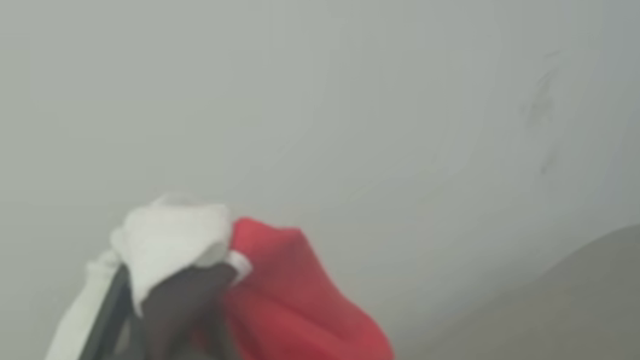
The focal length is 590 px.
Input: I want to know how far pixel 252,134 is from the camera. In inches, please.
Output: Approximately 20.3 in.
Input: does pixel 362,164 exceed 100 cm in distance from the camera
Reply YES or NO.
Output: NO.
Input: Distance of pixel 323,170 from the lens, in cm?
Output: Approximately 56.7 cm.
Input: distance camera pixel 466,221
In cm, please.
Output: Approximately 69.2 cm.
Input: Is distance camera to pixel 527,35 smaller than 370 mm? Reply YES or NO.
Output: NO.
